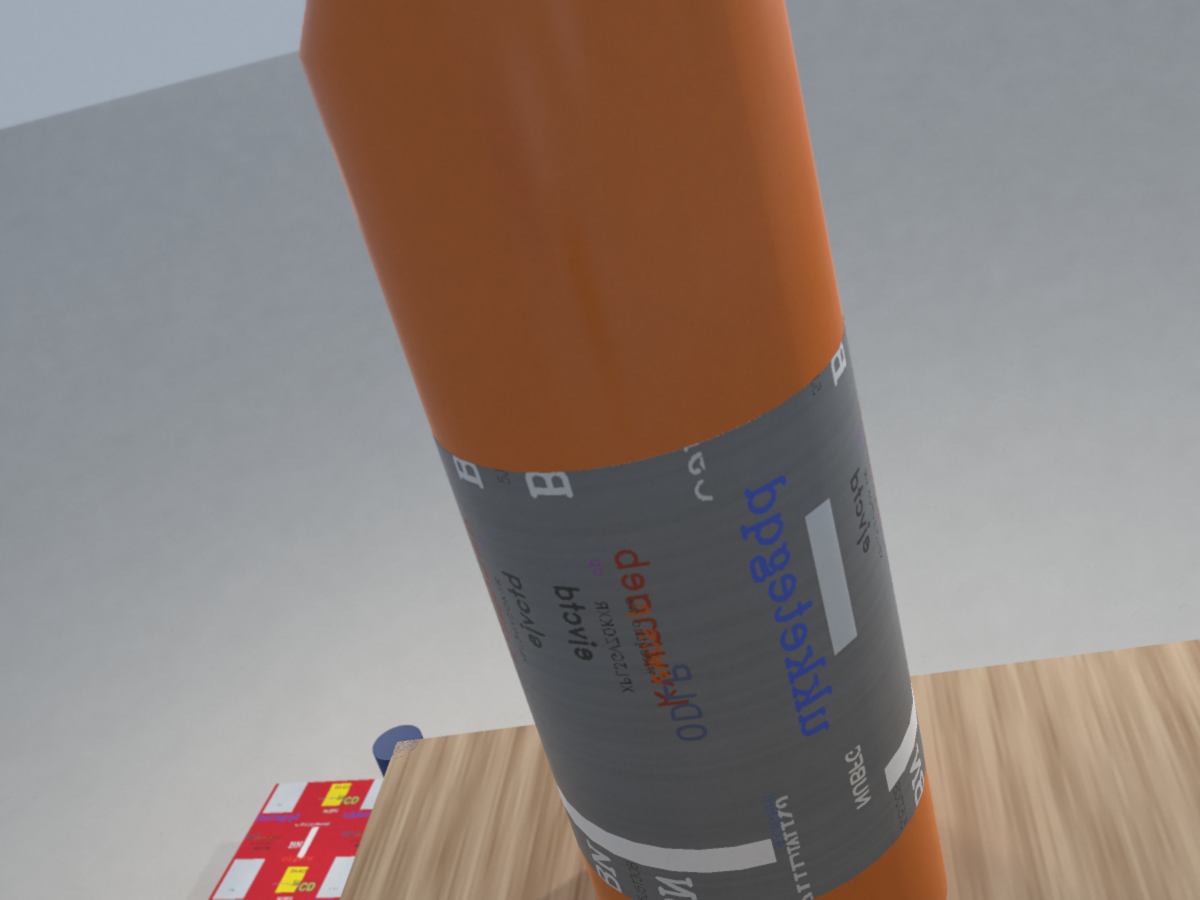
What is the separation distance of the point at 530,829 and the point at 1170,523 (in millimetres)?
743

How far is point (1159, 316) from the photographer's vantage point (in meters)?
1.27

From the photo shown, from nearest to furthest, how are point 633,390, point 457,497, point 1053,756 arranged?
point 633,390
point 457,497
point 1053,756

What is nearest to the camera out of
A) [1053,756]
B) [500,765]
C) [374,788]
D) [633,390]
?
[633,390]

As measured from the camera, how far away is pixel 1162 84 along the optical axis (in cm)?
188.0

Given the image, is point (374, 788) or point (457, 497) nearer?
point (457, 497)

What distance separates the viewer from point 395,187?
8.76 inches

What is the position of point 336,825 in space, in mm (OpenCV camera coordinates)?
(-167, 238, 831)

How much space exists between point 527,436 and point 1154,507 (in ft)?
2.89

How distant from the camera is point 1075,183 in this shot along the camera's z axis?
64.13 inches

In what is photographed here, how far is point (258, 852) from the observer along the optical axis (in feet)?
2.71

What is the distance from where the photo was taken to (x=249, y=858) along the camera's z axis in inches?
32.46

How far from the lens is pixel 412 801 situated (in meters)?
0.41

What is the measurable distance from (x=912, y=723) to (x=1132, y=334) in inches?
41.71

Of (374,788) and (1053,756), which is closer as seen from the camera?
(1053,756)

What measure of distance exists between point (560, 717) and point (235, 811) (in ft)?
2.49

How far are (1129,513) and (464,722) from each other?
52.9 centimetres

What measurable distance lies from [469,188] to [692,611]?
0.09 m

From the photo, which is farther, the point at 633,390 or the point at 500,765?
the point at 500,765

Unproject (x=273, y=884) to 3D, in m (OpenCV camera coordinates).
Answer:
(-0.198, 0.264, 0.798)

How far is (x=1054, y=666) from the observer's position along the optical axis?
1.281 feet

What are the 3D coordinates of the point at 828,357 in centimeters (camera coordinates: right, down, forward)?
(4.3, -1.8, 25.0)

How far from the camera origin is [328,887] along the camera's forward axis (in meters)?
0.78
